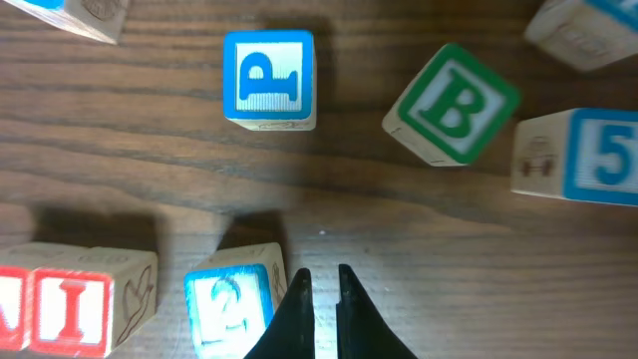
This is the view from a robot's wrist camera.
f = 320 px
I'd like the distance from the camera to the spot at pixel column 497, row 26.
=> approximately 13.3 centimeters
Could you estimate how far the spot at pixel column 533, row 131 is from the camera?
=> approximately 12.1 centimeters
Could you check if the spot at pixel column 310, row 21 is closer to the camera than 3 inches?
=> no
